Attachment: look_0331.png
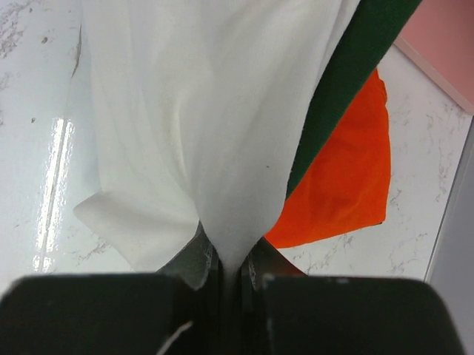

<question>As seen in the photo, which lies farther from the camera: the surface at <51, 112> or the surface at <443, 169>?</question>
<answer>surface at <443, 169></answer>
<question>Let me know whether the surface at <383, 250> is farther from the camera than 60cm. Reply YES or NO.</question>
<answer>NO.</answer>
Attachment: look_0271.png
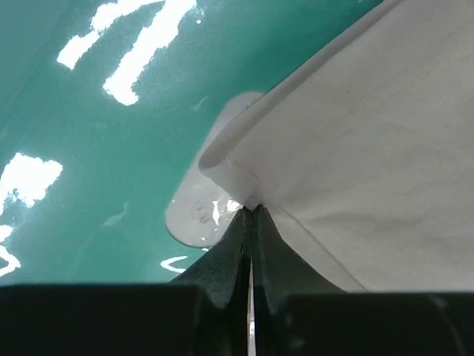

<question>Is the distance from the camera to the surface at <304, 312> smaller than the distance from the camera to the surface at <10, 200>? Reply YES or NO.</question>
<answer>YES.</answer>
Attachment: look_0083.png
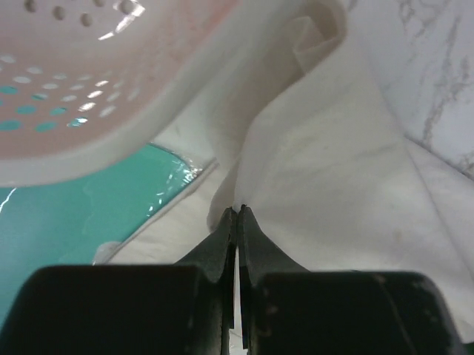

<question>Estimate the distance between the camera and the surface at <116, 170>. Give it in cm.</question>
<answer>18.8</answer>
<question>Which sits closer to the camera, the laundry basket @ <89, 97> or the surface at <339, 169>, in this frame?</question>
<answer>laundry basket @ <89, 97></answer>
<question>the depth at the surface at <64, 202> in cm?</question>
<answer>19.4</answer>
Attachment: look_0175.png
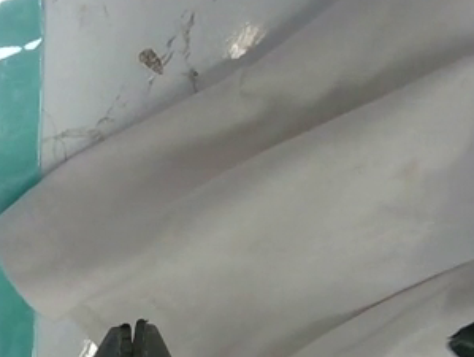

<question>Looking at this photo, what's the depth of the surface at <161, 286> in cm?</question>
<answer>27.3</answer>
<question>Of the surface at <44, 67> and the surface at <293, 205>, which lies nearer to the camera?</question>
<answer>surface at <44, 67></answer>
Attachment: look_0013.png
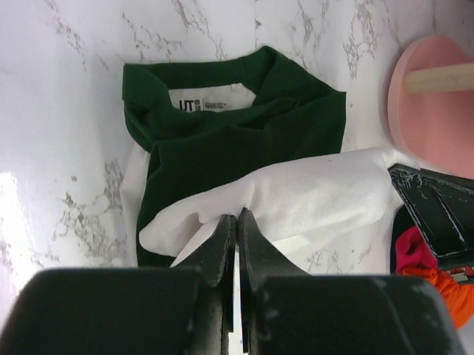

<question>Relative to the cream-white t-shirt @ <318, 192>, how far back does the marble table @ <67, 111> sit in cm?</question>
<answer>5.4</answer>
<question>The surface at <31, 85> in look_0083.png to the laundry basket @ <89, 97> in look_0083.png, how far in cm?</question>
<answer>3.0</answer>
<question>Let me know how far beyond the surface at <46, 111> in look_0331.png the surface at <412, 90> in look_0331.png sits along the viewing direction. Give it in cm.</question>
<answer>9.4</answer>
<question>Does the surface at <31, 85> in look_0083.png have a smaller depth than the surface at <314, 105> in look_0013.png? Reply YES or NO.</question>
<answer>YES.</answer>
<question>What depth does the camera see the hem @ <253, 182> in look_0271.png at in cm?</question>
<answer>16.4</answer>
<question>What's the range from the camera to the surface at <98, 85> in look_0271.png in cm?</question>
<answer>15.2</answer>
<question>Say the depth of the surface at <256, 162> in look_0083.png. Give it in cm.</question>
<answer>19.5</answer>
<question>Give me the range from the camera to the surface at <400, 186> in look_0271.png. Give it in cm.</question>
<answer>16.1</answer>
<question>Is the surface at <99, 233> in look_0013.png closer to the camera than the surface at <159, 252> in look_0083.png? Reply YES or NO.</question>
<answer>NO.</answer>
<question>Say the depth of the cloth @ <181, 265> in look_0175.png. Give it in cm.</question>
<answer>26.8</answer>
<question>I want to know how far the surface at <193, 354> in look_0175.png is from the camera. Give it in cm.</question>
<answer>29.6</answer>
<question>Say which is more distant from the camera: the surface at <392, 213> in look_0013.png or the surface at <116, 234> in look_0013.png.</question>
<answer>surface at <392, 213> in look_0013.png</answer>
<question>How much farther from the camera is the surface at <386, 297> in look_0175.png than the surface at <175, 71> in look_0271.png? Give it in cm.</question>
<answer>15.7</answer>
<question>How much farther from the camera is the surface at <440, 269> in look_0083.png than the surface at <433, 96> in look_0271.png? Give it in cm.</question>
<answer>12.6</answer>
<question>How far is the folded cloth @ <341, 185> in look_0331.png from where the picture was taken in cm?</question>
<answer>29.6</answer>
